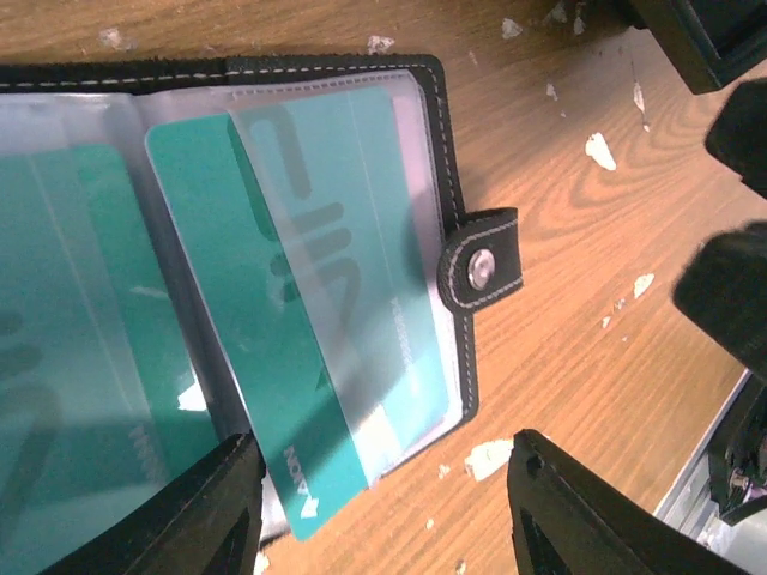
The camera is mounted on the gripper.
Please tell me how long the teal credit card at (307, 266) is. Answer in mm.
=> ~87 mm.
